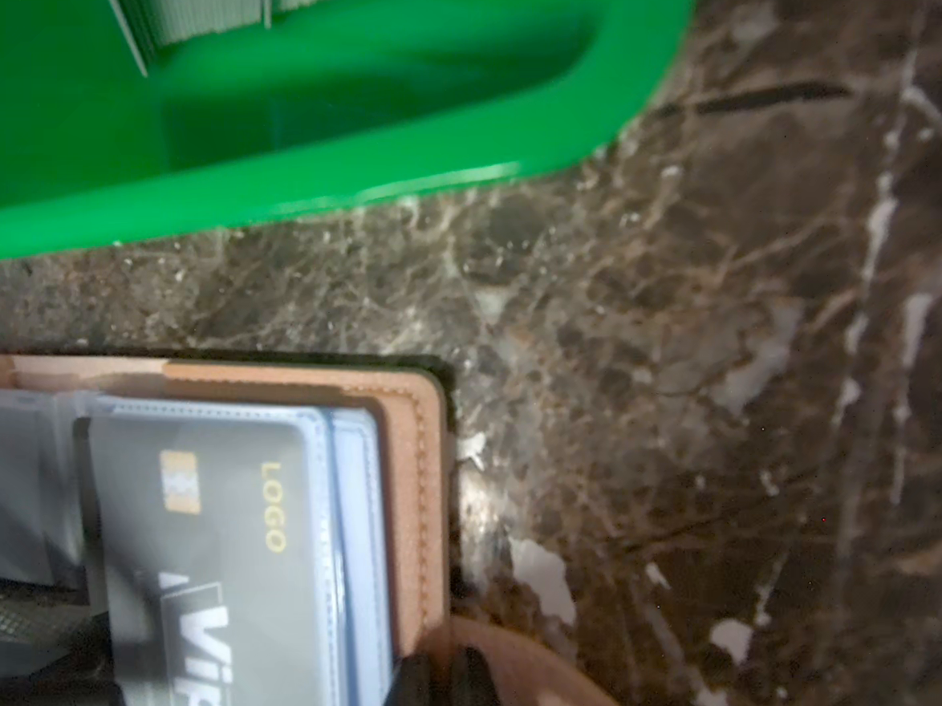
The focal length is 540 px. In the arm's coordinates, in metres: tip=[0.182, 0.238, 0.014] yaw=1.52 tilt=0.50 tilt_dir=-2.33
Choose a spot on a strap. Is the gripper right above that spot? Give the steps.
Strap: pixel (571, 705)
Where the gripper would land: (441, 661)
Error right in the image ≈ 0.024 m
Error up in the image ≈ 0.001 m
Image right, in the arm's axes = (cos(yaw), sin(yaw)) = (cos(1.52), sin(1.52)) = (0.051, 0.999)
Image up, in the arm's axes = (-sin(yaw), cos(yaw)) = (-0.999, 0.051)
Move = error right * image right + error up * image up = 0.024 * (0.051, 0.999) + 0.001 * (-0.999, 0.051) = (0.000, 0.024) m
Goal = tip + move = (0.182, 0.238) + (0.000, 0.024) = (0.182, 0.262) m
Length of the move = sqrt(0.000^2 + 0.024^2) = 0.024 m
Lined up (within 0.02 m)? 0.024 >= 0.02, so no
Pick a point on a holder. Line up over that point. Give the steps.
Holder: pixel (412, 497)
Where the gripper would land: (441, 661)
Error right in the image ≈ -0.003 m
Error up in the image ≈ 0.031 m
Image right, in the arm's axes = (cos(yaw), sin(yaw)) = (cos(1.52), sin(1.52)) = (0.051, 0.999)
Image up, in the arm's axes = (-sin(yaw), cos(yaw)) = (-0.999, 0.051)
Move = error right * image right + error up * image up = -0.003 * (0.051, 0.999) + 0.031 * (-0.999, 0.051) = (-0.031, -0.001) m
Goal = tip + move = (0.182, 0.238) + (-0.031, -0.001) = (0.151, 0.237) m
Length of the move = sqrt((-0.031)^2 + (-0.001)^2) = 0.031 m
Lined up already (within 0.02 m)? 0.031 >= 0.02, so no
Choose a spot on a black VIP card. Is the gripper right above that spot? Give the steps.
Black VIP card: pixel (222, 538)
Where the gripper would land: (441, 661)
Error right in the image ≈ -0.038 m
Error up in the image ≈ 0.021 m
Image right, in the arm's axes = (cos(yaw), sin(yaw)) = (cos(1.52), sin(1.52)) = (0.051, 0.999)
Image up, in the arm's axes = (-sin(yaw), cos(yaw)) = (-0.999, 0.051)
Move = error right * image right + error up * image up = -0.038 * (0.051, 0.999) + 0.021 * (-0.999, 0.051) = (-0.023, -0.037) m
Goal = tip + move = (0.182, 0.238) + (-0.023, -0.037) = (0.159, 0.201) m
Length of the move = sqrt((-0.023)^2 + (-0.037)^2) = 0.044 m
Lined up (within 0.02 m)? 0.044 >= 0.02, so no
